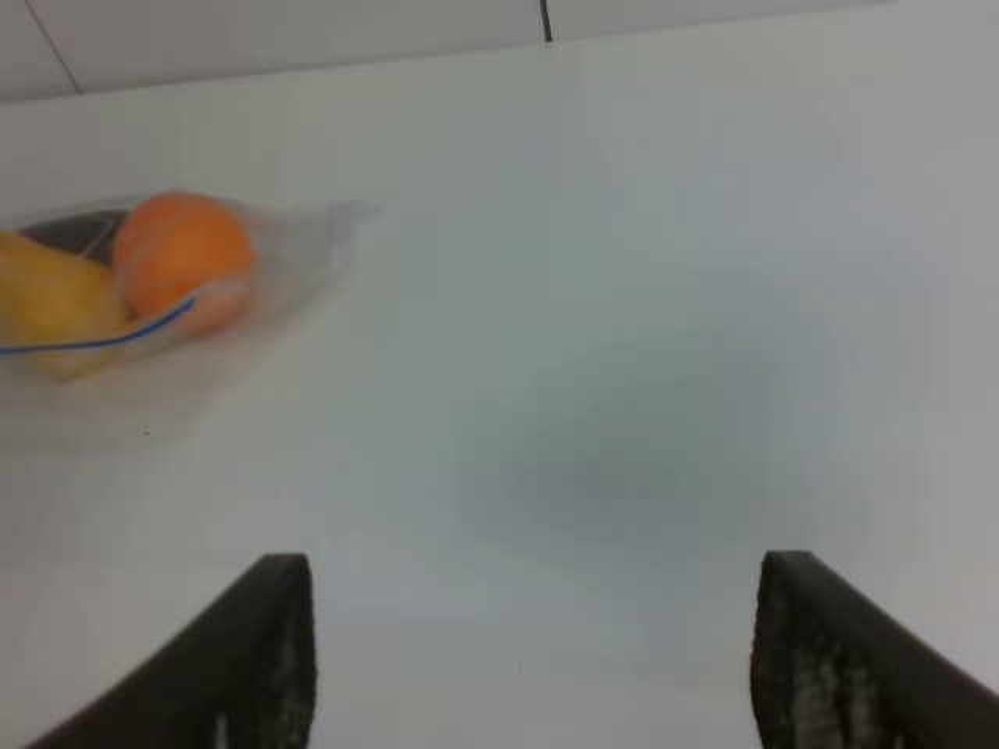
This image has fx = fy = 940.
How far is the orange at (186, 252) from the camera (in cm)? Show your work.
Real size ≈ 6.4 cm
Edges: (172, 306), (203, 195)
Size in pixels = √((203 − 172)² + (306 − 195)²) = 115 px
Depth = focal length × real size ÷ size in pixels = 940 × 6.4 ÷ 115 = 52.3 cm
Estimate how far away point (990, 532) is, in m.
0.385
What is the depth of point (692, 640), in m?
0.378
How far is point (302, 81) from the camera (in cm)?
72.1
